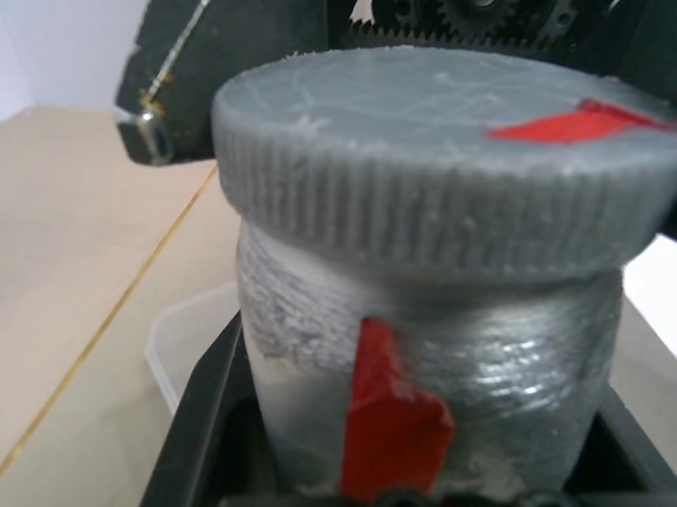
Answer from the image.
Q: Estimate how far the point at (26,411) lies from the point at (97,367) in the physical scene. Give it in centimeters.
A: About 3.9 centimeters apart.
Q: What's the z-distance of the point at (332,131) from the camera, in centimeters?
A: The camera is 4.6 centimeters from the point at (332,131).
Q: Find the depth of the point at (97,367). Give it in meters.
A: I'd say 0.248 meters.
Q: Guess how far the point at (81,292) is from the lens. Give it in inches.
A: The camera is 11.9 inches from the point at (81,292).
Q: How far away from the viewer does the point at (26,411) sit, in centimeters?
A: Depth: 22.5 centimeters.
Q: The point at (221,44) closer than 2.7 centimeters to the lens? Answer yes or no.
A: No
